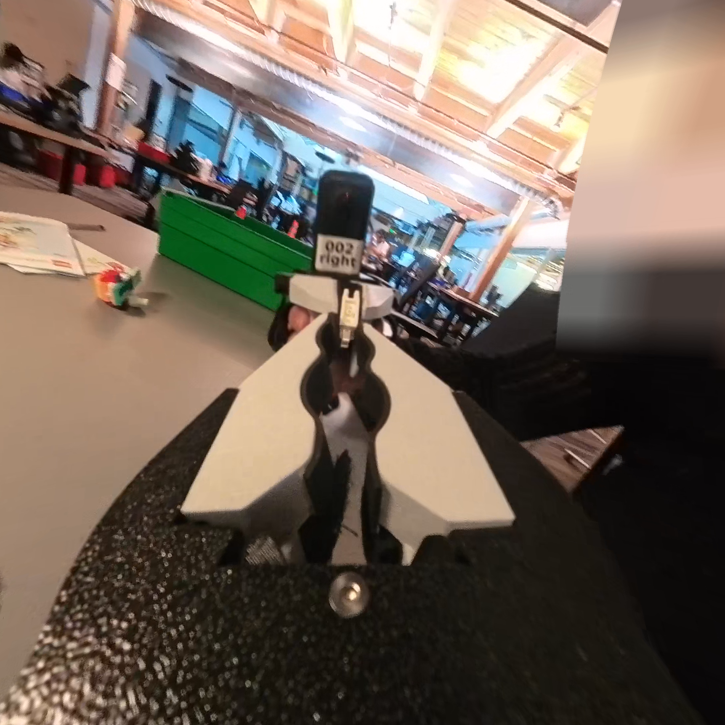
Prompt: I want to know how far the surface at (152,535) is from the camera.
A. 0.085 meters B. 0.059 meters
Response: B

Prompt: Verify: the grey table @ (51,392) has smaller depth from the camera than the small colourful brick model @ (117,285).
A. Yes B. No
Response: A

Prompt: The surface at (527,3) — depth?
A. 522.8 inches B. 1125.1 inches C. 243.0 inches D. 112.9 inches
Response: D

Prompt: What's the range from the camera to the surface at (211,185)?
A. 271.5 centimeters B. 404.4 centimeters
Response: B

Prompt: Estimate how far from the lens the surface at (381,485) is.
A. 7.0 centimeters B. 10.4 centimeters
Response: A

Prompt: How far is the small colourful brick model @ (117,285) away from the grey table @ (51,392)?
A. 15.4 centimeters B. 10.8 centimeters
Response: A

